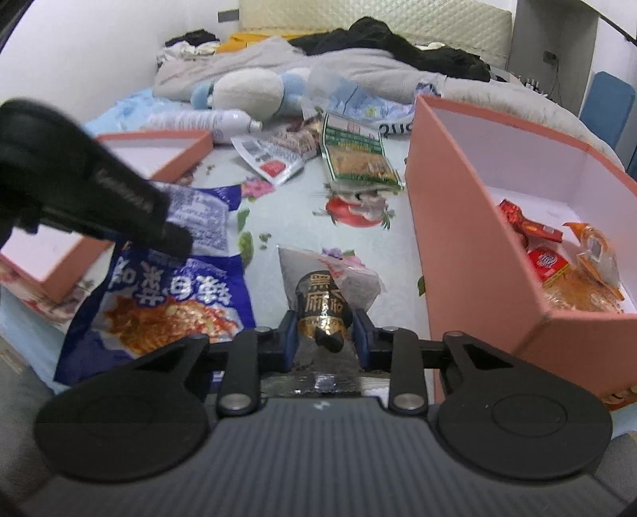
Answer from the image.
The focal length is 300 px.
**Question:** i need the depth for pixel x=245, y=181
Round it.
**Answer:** 37cm

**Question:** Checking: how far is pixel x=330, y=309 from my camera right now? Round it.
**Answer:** 13cm

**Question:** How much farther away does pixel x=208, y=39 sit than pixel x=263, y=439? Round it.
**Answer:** 153cm

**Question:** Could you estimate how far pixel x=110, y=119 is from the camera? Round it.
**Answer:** 62cm

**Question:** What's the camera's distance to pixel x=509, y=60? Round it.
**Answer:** 140cm

